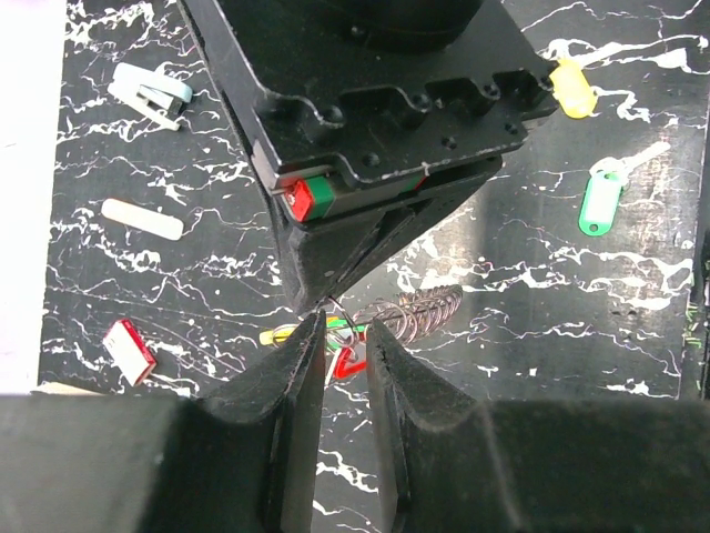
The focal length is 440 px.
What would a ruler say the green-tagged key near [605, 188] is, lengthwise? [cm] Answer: That's around 4.8 cm.
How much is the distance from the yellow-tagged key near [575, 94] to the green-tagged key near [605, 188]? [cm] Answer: approx 7.7 cm
